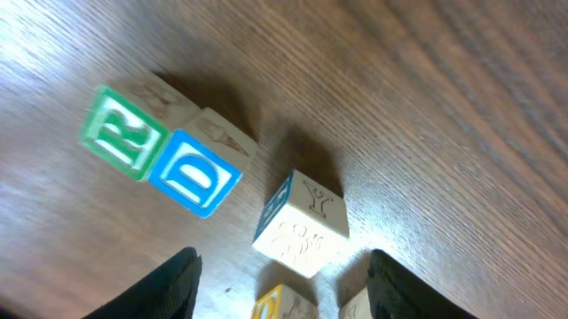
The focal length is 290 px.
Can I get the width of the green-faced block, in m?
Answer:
0.03
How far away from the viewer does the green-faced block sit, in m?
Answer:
0.11
